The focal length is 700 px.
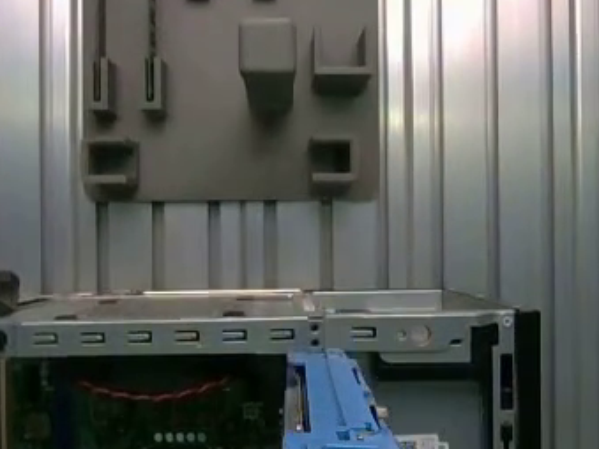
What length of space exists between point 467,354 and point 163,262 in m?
0.246

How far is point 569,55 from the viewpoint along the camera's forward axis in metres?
0.506

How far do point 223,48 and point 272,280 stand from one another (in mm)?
166

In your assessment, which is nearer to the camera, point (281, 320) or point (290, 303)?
point (281, 320)

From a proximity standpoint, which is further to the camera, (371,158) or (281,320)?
(371,158)

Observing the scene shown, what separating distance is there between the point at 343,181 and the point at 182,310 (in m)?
0.151

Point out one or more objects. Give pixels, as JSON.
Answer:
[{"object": "grey fixture plate", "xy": [230, 41]}]

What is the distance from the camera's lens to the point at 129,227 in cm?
49.5

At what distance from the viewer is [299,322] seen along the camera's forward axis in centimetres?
32.2

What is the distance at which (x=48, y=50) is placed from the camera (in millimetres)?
498

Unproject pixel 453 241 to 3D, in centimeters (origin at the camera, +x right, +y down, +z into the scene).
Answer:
(11.0, 1.2, 49.9)

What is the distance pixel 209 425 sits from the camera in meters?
0.470

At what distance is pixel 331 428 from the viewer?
0.527 feet

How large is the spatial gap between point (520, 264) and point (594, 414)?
4.77 inches

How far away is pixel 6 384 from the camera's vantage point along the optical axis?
1.520ft

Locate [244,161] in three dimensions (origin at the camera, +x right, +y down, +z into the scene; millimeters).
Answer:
(-38, -44, 491)

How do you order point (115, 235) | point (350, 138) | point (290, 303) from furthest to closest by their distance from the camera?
point (115, 235) → point (350, 138) → point (290, 303)

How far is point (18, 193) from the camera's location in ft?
1.625
